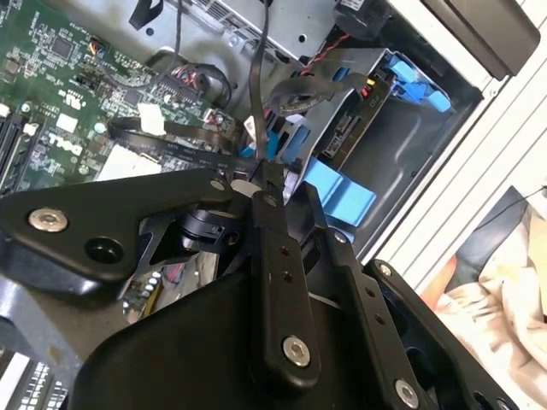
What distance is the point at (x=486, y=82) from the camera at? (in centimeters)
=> 19.4 cm
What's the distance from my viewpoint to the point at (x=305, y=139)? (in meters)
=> 0.223 m
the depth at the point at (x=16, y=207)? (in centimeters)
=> 6.5 cm
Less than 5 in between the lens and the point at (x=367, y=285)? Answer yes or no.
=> yes
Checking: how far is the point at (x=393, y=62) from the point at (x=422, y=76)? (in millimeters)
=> 24 mm
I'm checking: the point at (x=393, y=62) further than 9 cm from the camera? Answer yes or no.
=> yes
